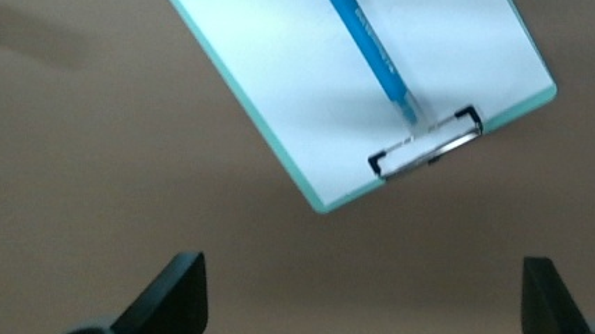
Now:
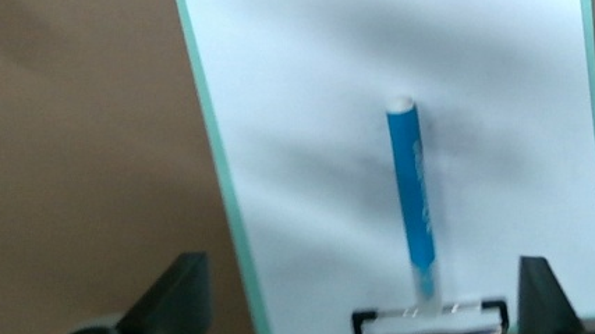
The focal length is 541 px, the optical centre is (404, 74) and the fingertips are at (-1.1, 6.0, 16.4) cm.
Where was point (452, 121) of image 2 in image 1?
out of view
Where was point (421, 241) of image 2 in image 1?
[390, 80]
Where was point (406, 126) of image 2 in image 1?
[345, 0]
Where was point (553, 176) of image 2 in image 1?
out of view
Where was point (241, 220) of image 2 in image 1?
[263, 119]
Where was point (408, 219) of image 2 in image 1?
[374, 67]
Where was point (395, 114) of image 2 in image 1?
out of view
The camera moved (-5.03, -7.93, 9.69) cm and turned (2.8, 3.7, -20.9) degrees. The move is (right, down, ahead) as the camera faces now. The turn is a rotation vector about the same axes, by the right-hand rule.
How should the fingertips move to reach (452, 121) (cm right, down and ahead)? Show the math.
Same point in image 1: out of view, so can't triangulate
Depth by eye ≈ 30.2 cm
Right of the camera = (x - centre x) * depth / focal length = (452 - 404) * 30.2 / 541 = 2.7 cm
Down from the camera = (y - centre y) * depth / focal length = (121 - 74) * 30.2 / 541 = 2.6 cm
From the fingertips = (right, down, depth) - fingertips = (2.7, 2.6, 30.2) - (-1.1, 6.0, 16.4) = (3.8, -3.4, 13.8) cm
Between the fingers? no
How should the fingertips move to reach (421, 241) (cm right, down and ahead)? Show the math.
Same point in image 1: (390, 80)
Lens distortion: small
With the camera's turn undone = (390, 80) rotated by (-2.8, -3.7, 20.9) degrees = (350, 94)
Parallax in y = 94 - 241 = -147 px
Pixels from centre = 94 - 74 = 20 px
Depth = (focal length * move down - pixels from centre * move ahead) / parallax = (541 * (-7.93) - 20 * 9.69) / (-147) = (-4290.13 - 193.8) / (-147) = -4483.93 / (-147) = 30.5 cm
Right of the camera = (x - centre x) * depth / focal length = (421 - 404) * 30.5 / 541 = 1.0 cm
Down from the camera = (y - centre y) * depth / focal length = (241 - 74) * 30.5 / 541 = 9.4 cm
From the fingertips = (right, down, depth) - fingertips = (1.0, 9.4, 30.5) - (-1.1, 6.0, 16.4) = (2.1, 3.4, 14.1) cm
Between the fingers? no
